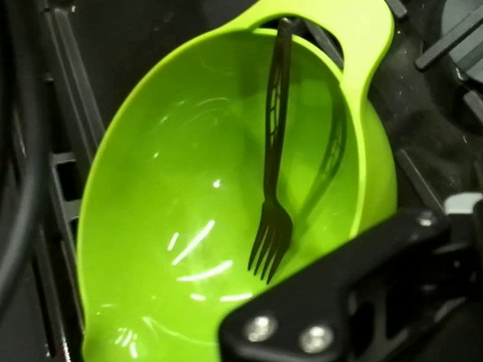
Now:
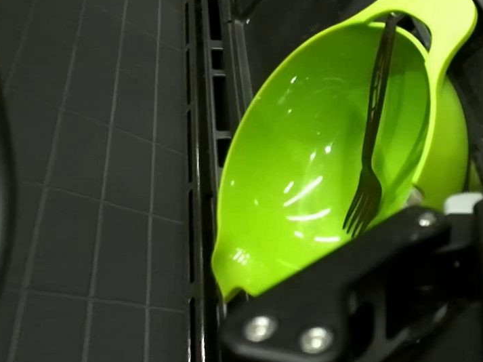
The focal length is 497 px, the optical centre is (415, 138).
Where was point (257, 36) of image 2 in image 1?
[90, 28]
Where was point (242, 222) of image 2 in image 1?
[118, 294]
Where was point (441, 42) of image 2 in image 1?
[357, 55]
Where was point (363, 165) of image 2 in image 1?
[265, 197]
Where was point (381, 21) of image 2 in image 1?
[270, 27]
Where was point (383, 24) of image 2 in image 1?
[273, 32]
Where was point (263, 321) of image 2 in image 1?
on the gripper
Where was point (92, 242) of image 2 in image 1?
out of view
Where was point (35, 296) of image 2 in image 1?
out of view
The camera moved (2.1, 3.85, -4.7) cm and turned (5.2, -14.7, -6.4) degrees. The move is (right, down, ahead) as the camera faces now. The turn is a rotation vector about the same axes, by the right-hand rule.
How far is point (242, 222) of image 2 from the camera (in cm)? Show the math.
Match in image 1: (118, 294)
Lens distortion: small
Corrected for the turn = (118, 294) rotated by (-5.2, 14.7, 6.4) degrees = (249, 300)
Disparity in y = 300 − 222 = 78 px
Pixels from centre = 300 − 138 = 162 px
Depth = (focal length × move down − pixels from centre × move ahead) ÷ disparity = (497 × 3.85 − 162 × (-4.7)) ÷ 78 = (1913.45 − (-761.4)) ÷ 78 = 2674.85 ÷ 78 = 34.3 cm
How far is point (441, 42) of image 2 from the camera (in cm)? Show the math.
Match in image 1: (357, 55)
Lens distortion: small
Corrected for the turn = (357, 55) rotated by (-5.2, 14.7, 6.4) degrees = (492, 102)
Disparity in y = 102 − 42 = 60 px
Pixels from centre = 102 − 138 = -36 px
Depth = (focal length × move down − pixels from centre × move ahead) ÷ disparity = (497 × 3.85 − (-36) × (-4.7)) ÷ 60 = (1913.45 − 169.2) ÷ 60 = 1744.25 ÷ 60 = 29.1 cm
